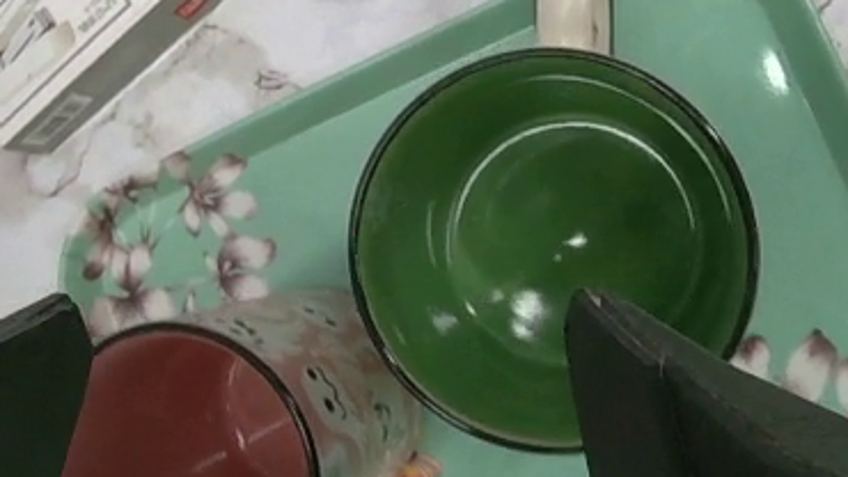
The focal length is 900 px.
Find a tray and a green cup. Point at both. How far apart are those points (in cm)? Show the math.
Tray: pixel (718, 17), depth ≈ 31.6 cm
Green cup: pixel (551, 173), depth ≈ 31.3 cm
Difference across the image ≈ 8.1 cm
Depth difference = 31.6 − 31.3 = 0.3 cm
Straight-line distance = √(difference across the image² + depth difference²) = √(8.1² + 0.3²) = 8.1 cm
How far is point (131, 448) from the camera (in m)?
0.283
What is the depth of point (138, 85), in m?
0.387
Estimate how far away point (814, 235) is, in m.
0.307
